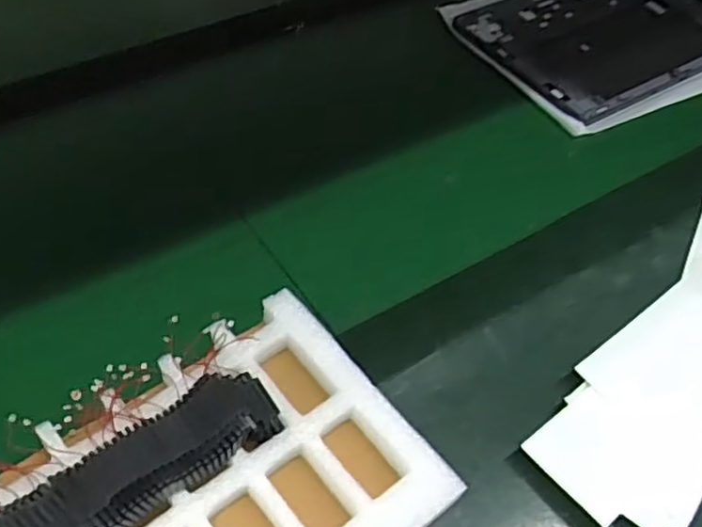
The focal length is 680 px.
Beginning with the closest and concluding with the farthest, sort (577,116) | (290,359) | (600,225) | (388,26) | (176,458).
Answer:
(176,458), (290,359), (600,225), (577,116), (388,26)

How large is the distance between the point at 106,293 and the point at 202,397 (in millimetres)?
135

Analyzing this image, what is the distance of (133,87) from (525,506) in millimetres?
450

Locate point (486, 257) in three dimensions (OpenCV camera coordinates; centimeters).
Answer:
(8.9, -0.3, 47.3)

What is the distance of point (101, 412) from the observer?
1.075ft

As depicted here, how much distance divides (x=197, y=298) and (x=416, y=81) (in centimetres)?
28.2

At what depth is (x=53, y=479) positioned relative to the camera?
0.293m

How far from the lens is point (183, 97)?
0.587 meters

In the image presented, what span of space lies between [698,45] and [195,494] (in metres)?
0.599

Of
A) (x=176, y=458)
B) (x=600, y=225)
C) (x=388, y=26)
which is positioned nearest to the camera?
(x=176, y=458)

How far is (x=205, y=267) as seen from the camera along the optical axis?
0.448 meters

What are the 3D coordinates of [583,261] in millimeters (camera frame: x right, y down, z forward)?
(154, 0, 474)

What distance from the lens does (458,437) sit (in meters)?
0.376

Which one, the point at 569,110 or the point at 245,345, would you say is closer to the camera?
the point at 245,345

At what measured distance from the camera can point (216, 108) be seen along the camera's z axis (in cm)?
58.5

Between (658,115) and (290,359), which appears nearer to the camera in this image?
(290,359)

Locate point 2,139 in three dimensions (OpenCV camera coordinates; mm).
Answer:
(-281, -98, 537)

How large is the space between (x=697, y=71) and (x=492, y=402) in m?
0.400

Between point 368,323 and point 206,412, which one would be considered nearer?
point 206,412

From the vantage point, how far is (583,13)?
2.234 ft

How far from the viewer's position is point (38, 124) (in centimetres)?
55.2

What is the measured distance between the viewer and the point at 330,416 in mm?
351

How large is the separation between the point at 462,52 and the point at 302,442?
16.01 inches
